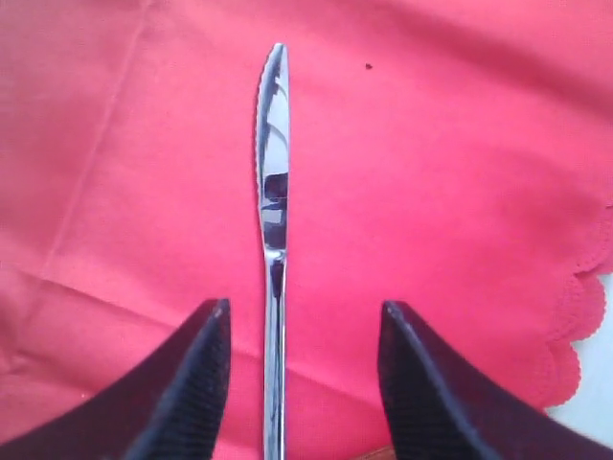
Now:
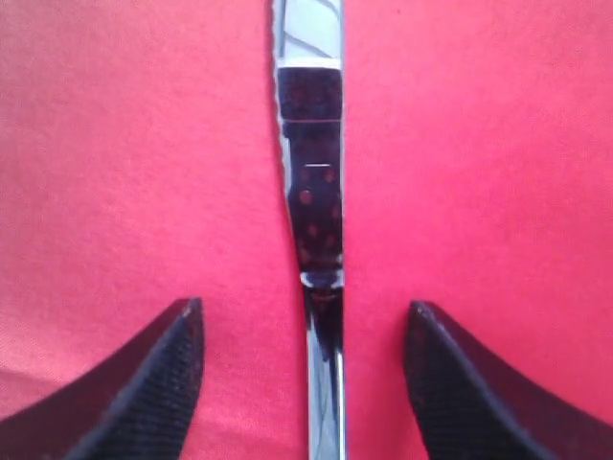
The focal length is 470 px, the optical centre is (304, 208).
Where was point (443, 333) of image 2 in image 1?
on the gripper
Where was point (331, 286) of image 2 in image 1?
[280, 261]
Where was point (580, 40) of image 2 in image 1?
[402, 144]
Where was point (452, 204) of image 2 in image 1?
[344, 220]
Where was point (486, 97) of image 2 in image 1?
[359, 168]
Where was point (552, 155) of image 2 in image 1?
[392, 198]
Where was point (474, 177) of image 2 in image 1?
[354, 207]
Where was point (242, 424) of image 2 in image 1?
hidden
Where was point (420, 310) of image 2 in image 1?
on the gripper
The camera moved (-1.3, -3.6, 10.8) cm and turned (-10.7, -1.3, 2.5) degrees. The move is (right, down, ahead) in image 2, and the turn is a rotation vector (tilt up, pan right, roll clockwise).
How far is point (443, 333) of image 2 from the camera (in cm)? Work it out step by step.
Match in image 1: it moves with the camera, so can't triangulate
Estimated depth ≈ 9.8 cm
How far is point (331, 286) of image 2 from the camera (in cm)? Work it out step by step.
Match in image 1: (280, 261)
Lens distortion: small
Without the rotation = (280, 261) rotated by (10.7, 1.3, -2.5) degrees = (291, 174)
Parallax in y = 174 - 286 = -112 px
Pixels from centre = 174 - 208 = -34 px
Depth = (focal length × move down - pixels from centre × move ahead) / parallax = (470 × (-3.6) - (-34) × 10.8) / (-112) = (-1692 - (-367.2)) / (-112) = -1324.8 / (-112) = 11.8 cm
